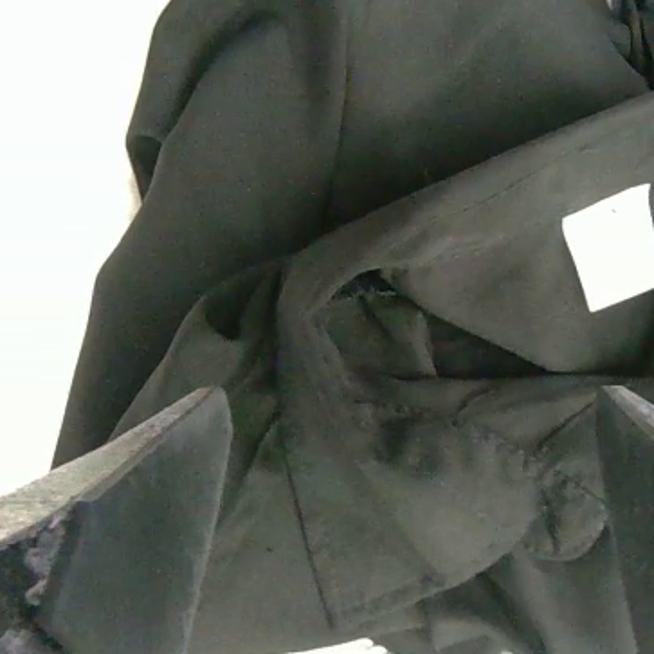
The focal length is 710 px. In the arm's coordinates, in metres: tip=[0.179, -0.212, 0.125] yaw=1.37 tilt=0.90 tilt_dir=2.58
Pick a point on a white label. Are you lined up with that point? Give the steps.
White label: pixel (611, 236)
Spot straight below the gripper: (342, 376)
Error right in the picture ≈ 0.083 m
Error up in the picture ≈ 0.038 m
Picture right, in the arm's axes = (cos(yaw), sin(yaw)) = (cos(1.37), sin(1.37)) = (0.199, 0.980)
Picture up, in the arm's axes = (-sin(yaw), cos(yaw)) = (-0.980, 0.199)
Move = error right × picture right + error up × picture up = 0.083 × (0.199, 0.980) + 0.038 × (-0.980, 0.199) = (-0.021, 0.089) m
Target = tip + move = (0.179, -0.212) + (-0.021, 0.089) = (0.158, -0.123) m
Length of the move = √((-0.021)² + 0.089²) = 0.091 m
Lined up (within 0.02 m)? 0.091 ≥ 0.02, so no
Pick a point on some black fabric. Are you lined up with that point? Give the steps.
Black fabric: pixel (399, 80)
Spot straight below the gripper: (342, 376)
Error right in the picture ≈ 0.019 m
Error up in the picture ≈ 0.081 m
Picture right, in the arm's axes = (cos(yaw), sin(yaw)) = (cos(1.37), sin(1.37)) = (0.199, 0.980)
Picture up, in the arm's axes = (-sin(yaw), cos(yaw)) = (-0.980, 0.199)
Move = error right × picture right + error up × picture up = 0.019 × (0.199, 0.980) + 0.081 × (-0.980, 0.199) = (-0.076, 0.035) m
Target = tip + move = (0.179, -0.212) + (-0.076, 0.035) = (0.103, -0.177) m
Length of the move = √((-0.076)² + 0.035²) = 0.084 m
Lined up (within 0.02 m)? 0.084 ≥ 0.02, so no
